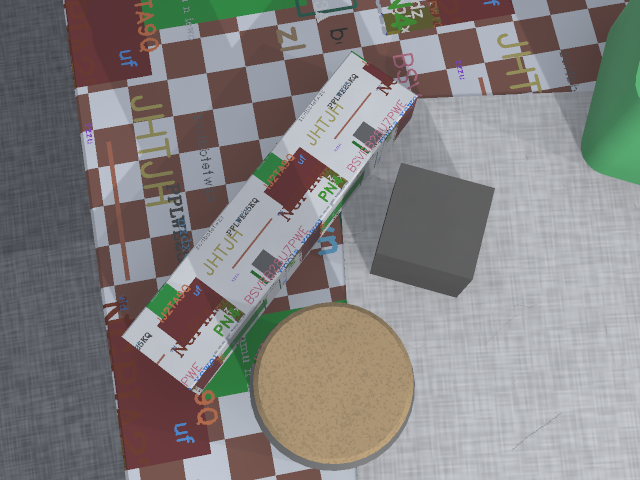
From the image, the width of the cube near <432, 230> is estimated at 0.048 metres.
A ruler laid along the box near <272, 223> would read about 0.192 metres.
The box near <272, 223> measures 0.050 metres across.
